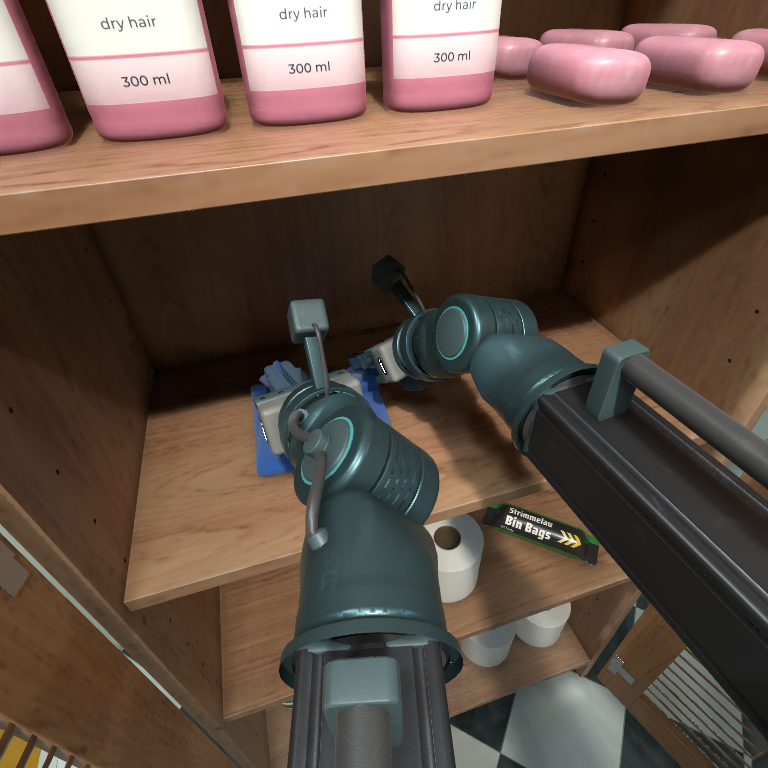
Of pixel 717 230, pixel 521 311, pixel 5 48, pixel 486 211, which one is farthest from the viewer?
pixel 486 211

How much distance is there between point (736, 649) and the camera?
0.637ft

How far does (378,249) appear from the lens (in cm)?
65.5

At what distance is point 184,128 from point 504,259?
0.551m

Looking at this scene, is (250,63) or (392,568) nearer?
(392,568)

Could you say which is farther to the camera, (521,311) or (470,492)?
(470,492)

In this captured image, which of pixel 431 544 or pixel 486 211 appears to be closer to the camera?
pixel 431 544

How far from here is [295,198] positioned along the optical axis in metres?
0.580

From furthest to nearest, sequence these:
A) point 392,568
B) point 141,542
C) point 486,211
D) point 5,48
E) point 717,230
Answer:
point 486,211 → point 717,230 → point 141,542 → point 5,48 → point 392,568

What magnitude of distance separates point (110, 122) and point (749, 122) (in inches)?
15.32

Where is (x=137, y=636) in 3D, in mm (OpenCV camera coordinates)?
(-226, 232, 426)

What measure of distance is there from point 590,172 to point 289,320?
566 mm

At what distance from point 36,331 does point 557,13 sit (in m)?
0.639

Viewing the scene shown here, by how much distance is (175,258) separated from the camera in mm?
582

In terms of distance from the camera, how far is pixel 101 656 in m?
0.361

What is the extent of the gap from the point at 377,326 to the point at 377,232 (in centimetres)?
15.2

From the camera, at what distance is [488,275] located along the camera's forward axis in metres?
0.737

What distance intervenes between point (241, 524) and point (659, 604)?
1.202ft

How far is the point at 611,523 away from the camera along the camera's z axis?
0.249 m

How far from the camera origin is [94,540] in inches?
15.11

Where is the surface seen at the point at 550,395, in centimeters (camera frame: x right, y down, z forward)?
(10.1, 0.7, 28.3)

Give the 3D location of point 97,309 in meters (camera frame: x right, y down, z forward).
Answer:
(-0.312, -0.081, 0.505)

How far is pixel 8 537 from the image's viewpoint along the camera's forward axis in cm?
80.3
